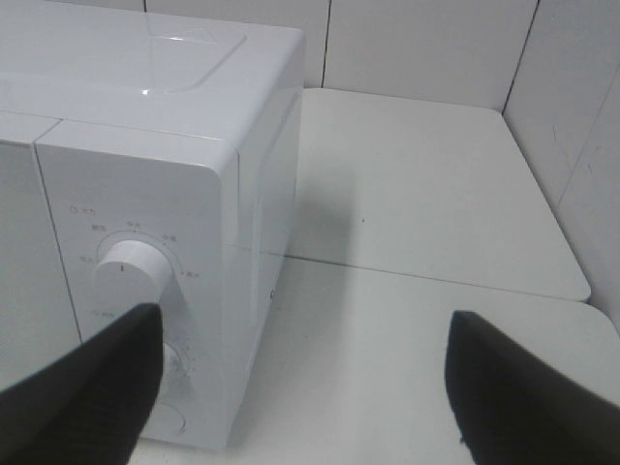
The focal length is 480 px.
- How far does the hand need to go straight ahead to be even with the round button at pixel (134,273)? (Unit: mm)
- About 118 mm.
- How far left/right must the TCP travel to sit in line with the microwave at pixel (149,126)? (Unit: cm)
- Roughly 7.9 cm left for the microwave at pixel (149,126).
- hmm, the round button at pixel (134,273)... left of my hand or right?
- From what I can see, left.
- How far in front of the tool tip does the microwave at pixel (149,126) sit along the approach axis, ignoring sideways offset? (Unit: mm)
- The microwave at pixel (149,126): 150 mm.
